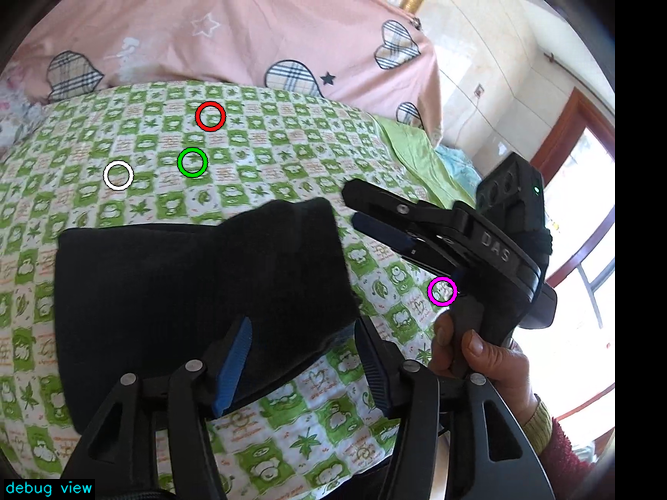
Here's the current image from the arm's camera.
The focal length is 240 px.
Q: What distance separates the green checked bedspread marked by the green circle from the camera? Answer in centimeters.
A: The depth of the green checked bedspread marked by the green circle is 30.1 cm.
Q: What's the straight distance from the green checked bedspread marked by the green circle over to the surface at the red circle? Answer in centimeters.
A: distance from the green checked bedspread marked by the green circle to the surface at the red circle is roughly 13.3 cm
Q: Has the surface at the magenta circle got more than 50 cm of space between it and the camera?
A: Nope.
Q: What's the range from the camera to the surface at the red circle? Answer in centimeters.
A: The depth at the surface at the red circle is 35.7 cm.
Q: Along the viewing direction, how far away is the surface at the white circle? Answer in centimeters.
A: Along the camera's viewing axis, the surface at the white circle is 23.2 cm out.
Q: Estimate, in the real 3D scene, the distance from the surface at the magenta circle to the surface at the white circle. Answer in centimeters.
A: In the real scene, the surface at the magenta circle and the surface at the white circle are separated by 48.2 cm, point to point.
